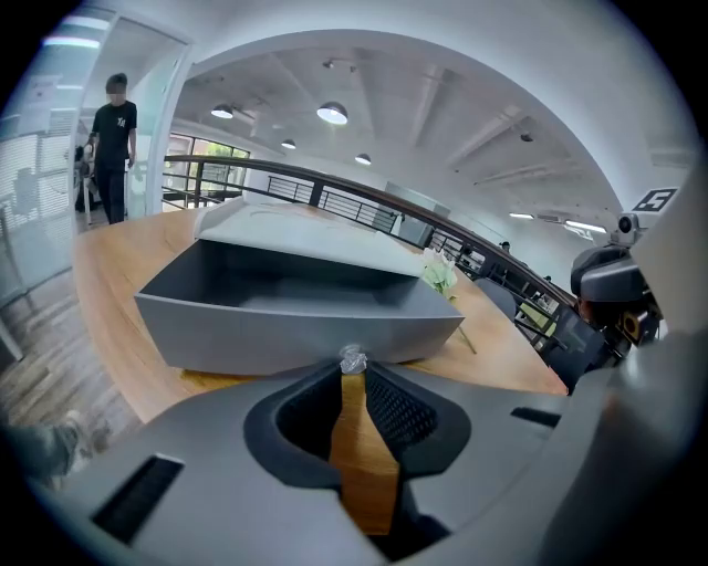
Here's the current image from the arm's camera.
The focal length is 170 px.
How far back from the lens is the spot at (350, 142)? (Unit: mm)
4785 mm, roughly.
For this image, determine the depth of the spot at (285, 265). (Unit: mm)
It's 203 mm away.
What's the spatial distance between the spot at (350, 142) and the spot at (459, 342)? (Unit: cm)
Straight line: 672.6 cm.
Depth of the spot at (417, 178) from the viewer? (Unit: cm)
The spot at (417, 178) sits about 530.5 cm away.
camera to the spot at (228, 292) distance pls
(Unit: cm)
About 15.3 cm.
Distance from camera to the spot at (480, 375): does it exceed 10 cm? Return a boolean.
true
